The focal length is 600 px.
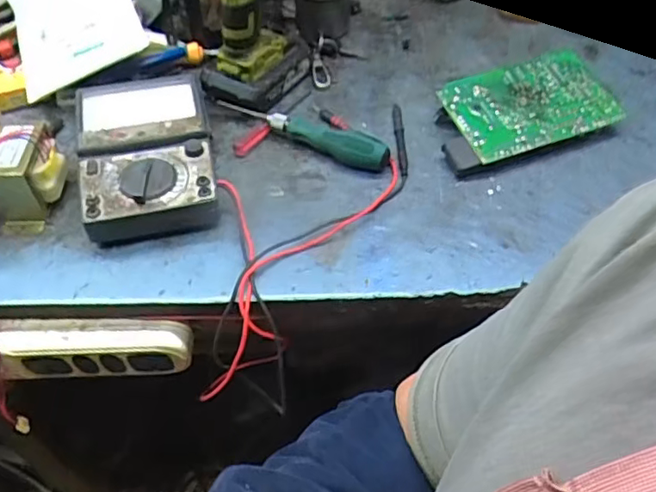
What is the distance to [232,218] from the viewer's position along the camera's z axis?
50.9 cm

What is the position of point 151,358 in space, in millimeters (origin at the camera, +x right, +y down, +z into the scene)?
(-144, 92, 489)

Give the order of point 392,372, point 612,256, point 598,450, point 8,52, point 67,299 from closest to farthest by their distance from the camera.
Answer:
1. point 598,450
2. point 612,256
3. point 67,299
4. point 8,52
5. point 392,372

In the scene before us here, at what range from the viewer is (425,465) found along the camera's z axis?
13.61 inches

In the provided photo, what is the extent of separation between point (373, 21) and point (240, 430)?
73.5cm

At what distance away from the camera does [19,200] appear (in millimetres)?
492

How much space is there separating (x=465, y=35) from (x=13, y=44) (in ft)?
1.73

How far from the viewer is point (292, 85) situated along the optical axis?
2.107 feet

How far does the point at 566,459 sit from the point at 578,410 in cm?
2.0

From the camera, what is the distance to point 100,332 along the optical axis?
47.6 centimetres

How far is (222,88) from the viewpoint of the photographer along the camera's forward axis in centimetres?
60.7

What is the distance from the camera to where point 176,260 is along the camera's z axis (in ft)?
1.59

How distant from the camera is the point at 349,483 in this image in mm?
318

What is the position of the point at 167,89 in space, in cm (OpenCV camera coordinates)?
(-15.5, -15.1, 57.8)

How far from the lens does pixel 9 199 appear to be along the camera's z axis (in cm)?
48.9

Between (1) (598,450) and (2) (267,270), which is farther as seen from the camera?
(2) (267,270)

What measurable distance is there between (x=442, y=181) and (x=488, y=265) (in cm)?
10.1

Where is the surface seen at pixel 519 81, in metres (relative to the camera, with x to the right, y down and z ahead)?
(0.192, -0.165, 0.601)

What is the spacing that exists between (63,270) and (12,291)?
0.128 ft

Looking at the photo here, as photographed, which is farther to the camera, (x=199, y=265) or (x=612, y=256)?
(x=199, y=265)

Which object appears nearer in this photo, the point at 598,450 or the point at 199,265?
the point at 598,450

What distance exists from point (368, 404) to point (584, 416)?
167 mm

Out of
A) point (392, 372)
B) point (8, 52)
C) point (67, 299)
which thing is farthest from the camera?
point (392, 372)
